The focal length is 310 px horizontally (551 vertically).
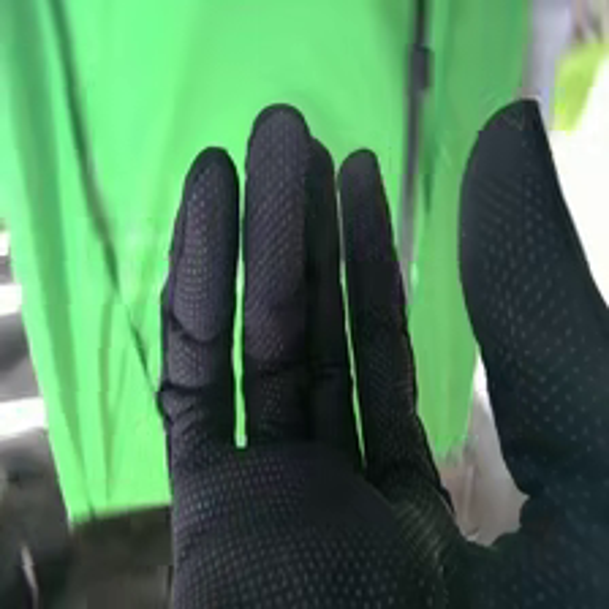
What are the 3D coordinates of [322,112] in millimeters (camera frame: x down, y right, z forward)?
(-394, 54, 1131)

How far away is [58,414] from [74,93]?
66.4 centimetres

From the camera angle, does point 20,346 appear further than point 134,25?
Yes

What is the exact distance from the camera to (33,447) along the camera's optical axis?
7.880 feet

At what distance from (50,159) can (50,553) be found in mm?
1846

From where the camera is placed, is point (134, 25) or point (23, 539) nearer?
point (134, 25)

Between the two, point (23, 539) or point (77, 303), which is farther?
point (23, 539)

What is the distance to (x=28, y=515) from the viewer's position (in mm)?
2221

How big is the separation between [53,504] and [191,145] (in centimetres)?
220.1

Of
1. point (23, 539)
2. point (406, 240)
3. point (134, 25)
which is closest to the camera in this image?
point (406, 240)

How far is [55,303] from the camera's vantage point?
43.13 inches

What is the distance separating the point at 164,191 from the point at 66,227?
1.112 ft

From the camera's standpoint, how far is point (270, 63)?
107.4 centimetres

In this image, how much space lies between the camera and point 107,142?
1043mm

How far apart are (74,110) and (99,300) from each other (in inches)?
14.51

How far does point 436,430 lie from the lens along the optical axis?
5.081 feet

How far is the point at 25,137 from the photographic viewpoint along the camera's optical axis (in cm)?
99.5

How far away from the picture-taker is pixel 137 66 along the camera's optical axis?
40.00 inches

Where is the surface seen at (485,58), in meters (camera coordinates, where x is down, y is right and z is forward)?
(-0.561, 0.727, 1.244)

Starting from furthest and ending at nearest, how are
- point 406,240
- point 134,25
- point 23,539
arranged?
point 23,539, point 134,25, point 406,240

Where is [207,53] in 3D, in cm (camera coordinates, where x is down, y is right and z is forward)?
(-47.8, -33.8, 103.9)

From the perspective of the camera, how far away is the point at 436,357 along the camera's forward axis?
58.05 inches

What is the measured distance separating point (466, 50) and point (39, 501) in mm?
3162
